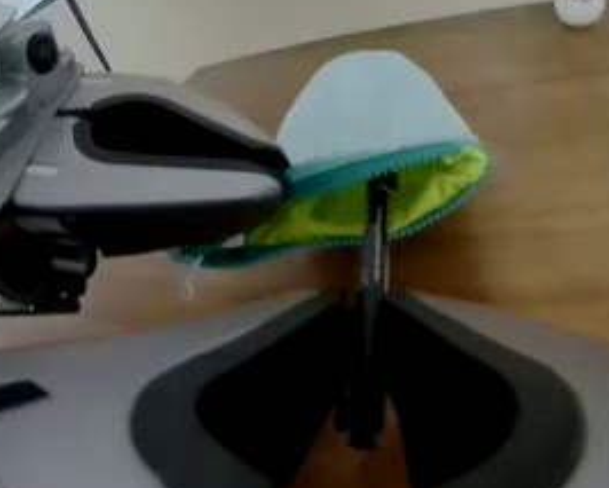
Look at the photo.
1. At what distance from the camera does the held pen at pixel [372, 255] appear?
13 centimetres
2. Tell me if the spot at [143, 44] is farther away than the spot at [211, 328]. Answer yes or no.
yes
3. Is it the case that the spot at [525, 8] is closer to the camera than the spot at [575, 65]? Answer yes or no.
no
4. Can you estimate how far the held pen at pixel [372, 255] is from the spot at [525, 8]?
47 centimetres
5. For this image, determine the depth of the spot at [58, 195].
11 centimetres
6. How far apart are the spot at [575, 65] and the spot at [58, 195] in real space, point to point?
41 centimetres
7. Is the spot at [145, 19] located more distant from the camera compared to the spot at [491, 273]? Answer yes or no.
yes
